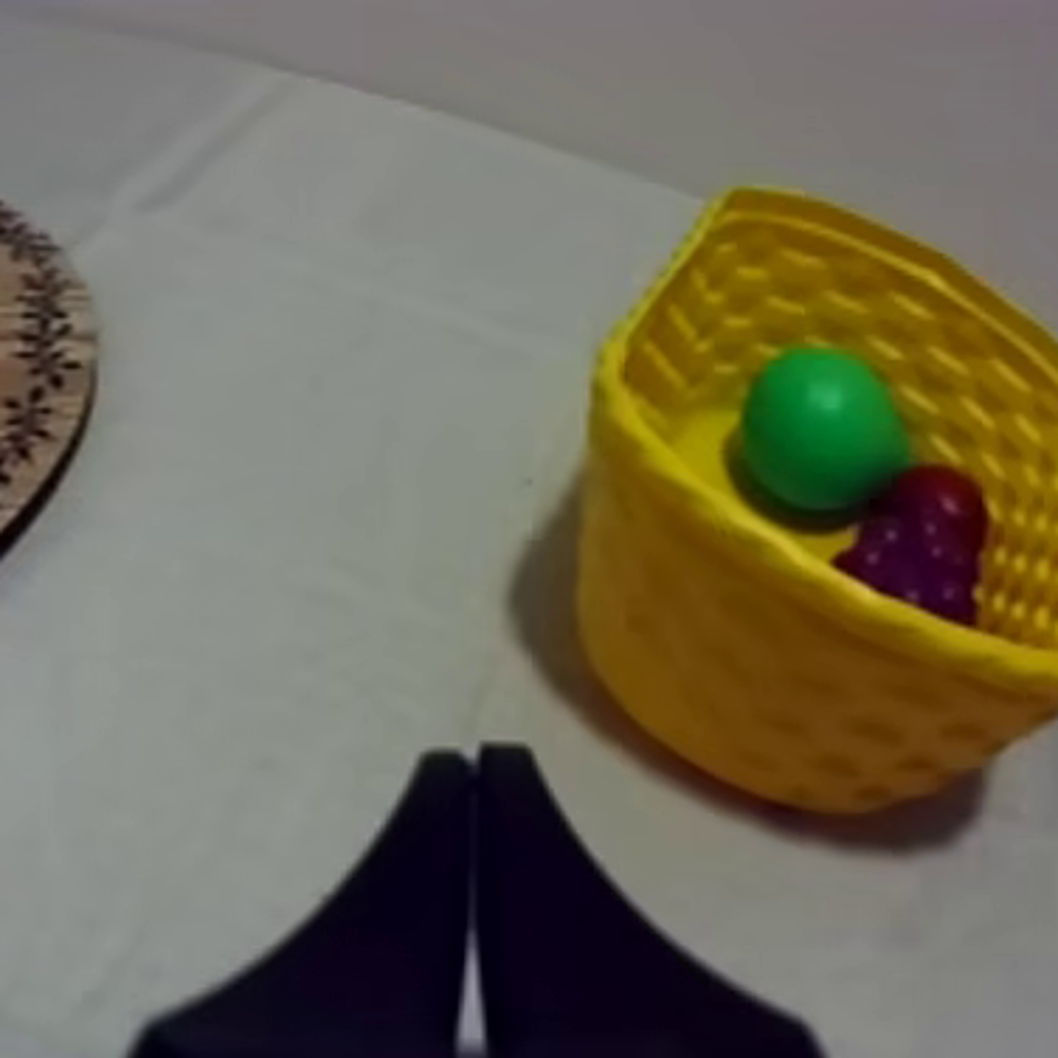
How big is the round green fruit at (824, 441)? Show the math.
Actual size ≈ 6.4 cm
Edges: (824, 350), (824, 510)
Apparent size = 510 - 350 = 160 px
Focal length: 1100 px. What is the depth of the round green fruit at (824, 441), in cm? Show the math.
Distance = focal length · actual size / apparent size = 1100 · 6.4 / 160 = 44.0 cm
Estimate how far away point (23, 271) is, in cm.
41.0
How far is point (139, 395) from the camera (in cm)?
39.2
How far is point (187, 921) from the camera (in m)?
0.262
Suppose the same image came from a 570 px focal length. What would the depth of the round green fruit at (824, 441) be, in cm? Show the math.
Distance = focal length · actual size / apparent size = 570 · 6.4 / 160 = 22.8 cm
